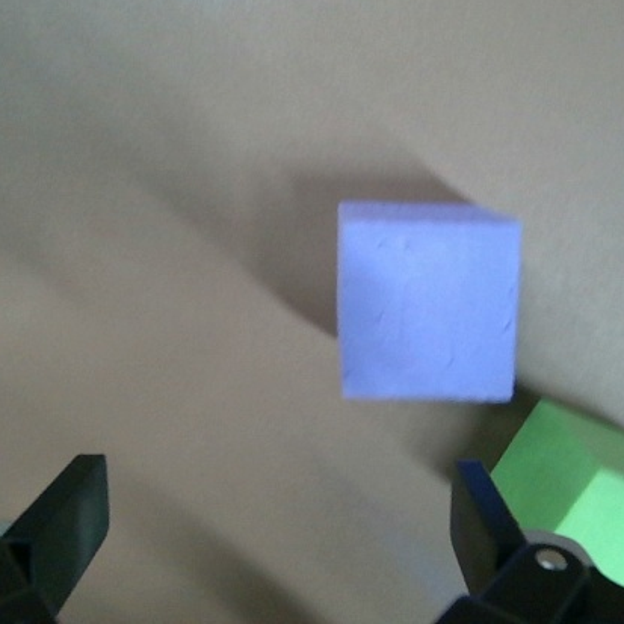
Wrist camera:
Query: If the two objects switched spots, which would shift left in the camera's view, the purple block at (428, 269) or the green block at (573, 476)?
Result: the green block
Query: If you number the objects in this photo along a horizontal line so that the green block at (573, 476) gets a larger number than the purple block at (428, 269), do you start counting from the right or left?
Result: left
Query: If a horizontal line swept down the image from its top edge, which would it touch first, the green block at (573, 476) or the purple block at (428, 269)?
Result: the purple block
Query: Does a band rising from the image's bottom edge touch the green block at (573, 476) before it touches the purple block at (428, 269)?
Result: yes
